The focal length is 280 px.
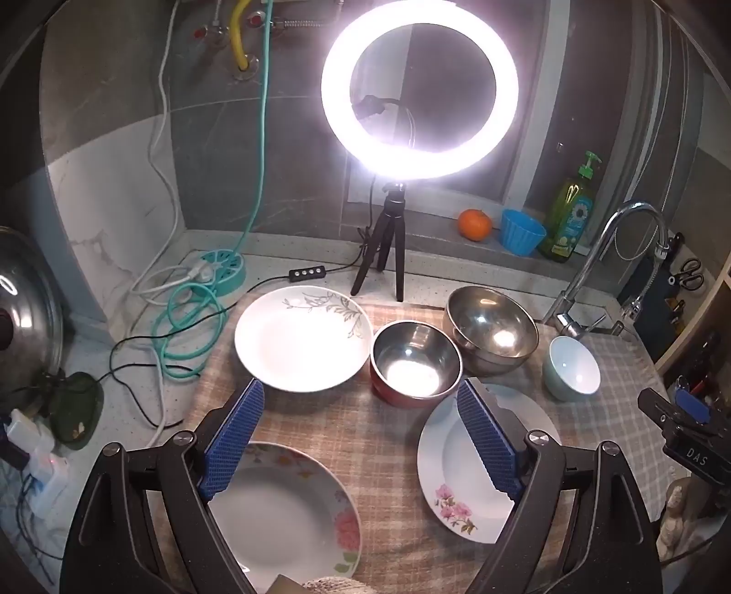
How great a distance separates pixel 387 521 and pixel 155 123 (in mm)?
695

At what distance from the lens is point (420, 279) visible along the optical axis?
58.0 cm

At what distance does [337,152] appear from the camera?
17.29 inches

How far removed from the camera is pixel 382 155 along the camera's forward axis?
0.338m

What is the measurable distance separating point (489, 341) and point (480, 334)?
17 mm

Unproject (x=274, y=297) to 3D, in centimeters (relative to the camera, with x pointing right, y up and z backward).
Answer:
(-12.9, 0.7, -40.7)

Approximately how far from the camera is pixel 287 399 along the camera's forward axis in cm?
31.5

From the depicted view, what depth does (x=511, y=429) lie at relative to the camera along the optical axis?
7.2cm

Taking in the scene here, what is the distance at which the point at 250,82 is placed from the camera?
344mm

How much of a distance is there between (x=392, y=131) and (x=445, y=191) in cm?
18.6

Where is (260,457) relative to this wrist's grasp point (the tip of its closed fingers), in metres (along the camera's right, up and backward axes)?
(-0.100, -0.120, -0.106)

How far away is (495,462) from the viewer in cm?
7.1

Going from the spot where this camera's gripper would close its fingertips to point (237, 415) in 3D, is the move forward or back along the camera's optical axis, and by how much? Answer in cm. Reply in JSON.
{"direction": "back", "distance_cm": 4.5}

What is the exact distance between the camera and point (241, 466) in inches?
9.01

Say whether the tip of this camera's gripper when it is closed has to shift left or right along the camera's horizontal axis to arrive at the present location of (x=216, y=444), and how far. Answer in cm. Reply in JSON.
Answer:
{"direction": "left", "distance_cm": 4.3}

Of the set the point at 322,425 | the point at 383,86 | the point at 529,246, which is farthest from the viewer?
the point at 529,246

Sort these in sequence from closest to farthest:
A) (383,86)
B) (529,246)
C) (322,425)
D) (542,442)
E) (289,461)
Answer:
(542,442) < (289,461) < (322,425) < (383,86) < (529,246)

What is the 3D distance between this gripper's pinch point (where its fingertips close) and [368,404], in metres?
0.211

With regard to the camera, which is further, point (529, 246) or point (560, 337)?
point (529, 246)

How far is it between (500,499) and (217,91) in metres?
0.745

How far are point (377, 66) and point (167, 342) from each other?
630 mm

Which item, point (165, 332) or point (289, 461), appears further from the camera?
point (165, 332)

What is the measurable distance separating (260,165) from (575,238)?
26.49 inches

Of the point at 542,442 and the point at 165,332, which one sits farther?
the point at 165,332

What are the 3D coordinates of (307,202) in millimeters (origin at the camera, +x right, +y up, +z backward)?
(-103, 193, -509)

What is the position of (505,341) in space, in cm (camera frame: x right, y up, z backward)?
(22.1, -6.0, -38.7)

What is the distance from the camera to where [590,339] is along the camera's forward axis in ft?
1.504
